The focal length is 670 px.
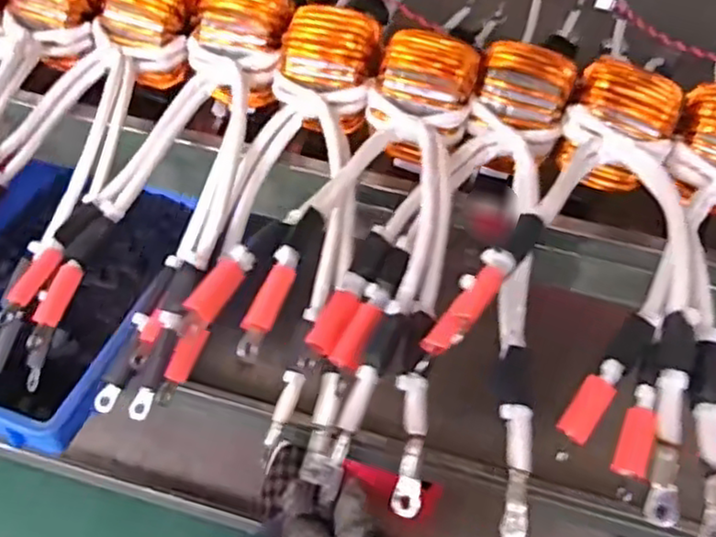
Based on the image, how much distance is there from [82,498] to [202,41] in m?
1.020

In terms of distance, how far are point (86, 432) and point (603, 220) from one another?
3.232 feet

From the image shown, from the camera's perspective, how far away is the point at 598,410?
1.154 feet

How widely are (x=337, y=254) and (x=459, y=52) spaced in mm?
165

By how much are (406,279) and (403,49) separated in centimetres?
18.4

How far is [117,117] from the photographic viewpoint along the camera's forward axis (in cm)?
44.2

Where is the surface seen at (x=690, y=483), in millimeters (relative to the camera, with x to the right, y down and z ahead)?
(143, 92, 298)

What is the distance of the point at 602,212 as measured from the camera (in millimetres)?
494

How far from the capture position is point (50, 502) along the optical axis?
3.946ft

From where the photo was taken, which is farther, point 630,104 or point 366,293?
point 630,104

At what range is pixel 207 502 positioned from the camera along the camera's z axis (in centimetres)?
116.3

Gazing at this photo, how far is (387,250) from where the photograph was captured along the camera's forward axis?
0.380m

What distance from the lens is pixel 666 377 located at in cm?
30.4

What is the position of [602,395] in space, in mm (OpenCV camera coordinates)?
(126, 65, 353)

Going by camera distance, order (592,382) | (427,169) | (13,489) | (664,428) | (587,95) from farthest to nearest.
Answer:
(13,489)
(587,95)
(427,169)
(592,382)
(664,428)

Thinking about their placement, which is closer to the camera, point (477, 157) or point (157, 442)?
point (477, 157)

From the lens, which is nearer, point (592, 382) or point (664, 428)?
point (664, 428)

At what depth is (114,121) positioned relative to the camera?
439 mm

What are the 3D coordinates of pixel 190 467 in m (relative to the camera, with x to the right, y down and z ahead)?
(-0.306, 0.361, 1.240)

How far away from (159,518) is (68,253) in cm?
97.4

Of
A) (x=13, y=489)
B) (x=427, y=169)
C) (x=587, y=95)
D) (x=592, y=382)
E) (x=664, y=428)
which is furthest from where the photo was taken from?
(x=13, y=489)

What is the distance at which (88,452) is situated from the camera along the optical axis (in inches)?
44.35

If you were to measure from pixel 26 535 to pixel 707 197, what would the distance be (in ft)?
3.959
